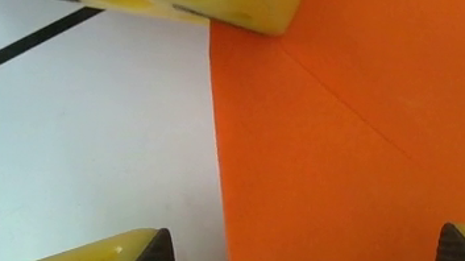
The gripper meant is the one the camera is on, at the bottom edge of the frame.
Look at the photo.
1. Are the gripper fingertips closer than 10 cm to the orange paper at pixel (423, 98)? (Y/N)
Y
